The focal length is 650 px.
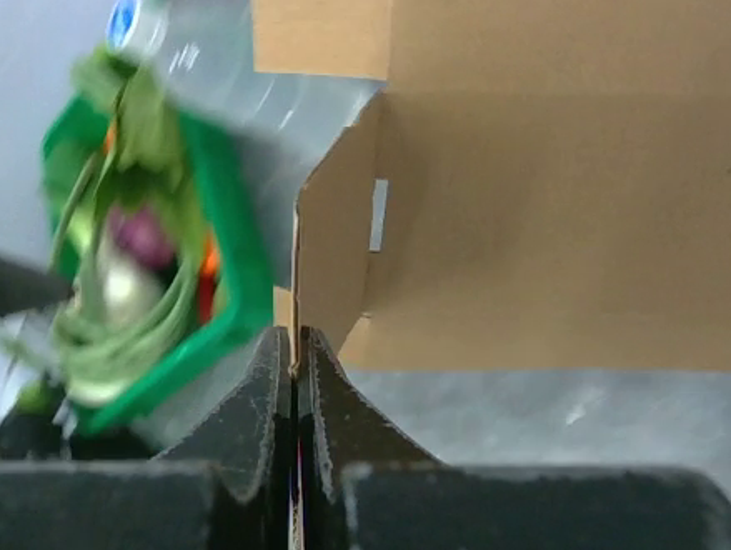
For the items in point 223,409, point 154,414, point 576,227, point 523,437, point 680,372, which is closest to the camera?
point 223,409

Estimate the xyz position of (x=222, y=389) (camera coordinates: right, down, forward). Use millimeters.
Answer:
(-125, 99, 559)

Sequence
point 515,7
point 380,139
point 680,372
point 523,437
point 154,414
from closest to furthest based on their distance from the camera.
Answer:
point 515,7 → point 380,139 → point 680,372 → point 523,437 → point 154,414

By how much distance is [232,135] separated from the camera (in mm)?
606

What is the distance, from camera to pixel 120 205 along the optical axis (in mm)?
529

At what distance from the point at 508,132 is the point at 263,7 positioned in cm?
8.4

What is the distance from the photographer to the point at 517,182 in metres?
0.22

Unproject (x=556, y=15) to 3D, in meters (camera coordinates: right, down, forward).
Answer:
(0.053, -0.072, 0.184)

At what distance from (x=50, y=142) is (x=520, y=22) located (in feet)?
2.24

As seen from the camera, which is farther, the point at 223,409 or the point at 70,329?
the point at 70,329

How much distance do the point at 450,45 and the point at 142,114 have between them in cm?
40.4

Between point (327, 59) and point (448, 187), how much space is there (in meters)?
0.06

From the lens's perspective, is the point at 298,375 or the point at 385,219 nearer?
the point at 298,375

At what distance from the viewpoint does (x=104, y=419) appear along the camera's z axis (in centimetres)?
56.5

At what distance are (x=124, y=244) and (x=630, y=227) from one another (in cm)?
44.4

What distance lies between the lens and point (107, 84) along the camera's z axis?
0.64 meters

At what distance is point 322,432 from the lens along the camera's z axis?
0.287ft

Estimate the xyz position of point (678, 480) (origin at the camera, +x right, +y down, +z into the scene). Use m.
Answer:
(0.016, 0.011, 0.035)

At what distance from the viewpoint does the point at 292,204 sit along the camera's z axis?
543 millimetres

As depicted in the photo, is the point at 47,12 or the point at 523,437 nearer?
the point at 523,437

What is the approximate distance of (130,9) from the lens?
0.35 metres

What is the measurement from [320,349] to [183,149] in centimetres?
45.3

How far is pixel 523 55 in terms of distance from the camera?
191 millimetres
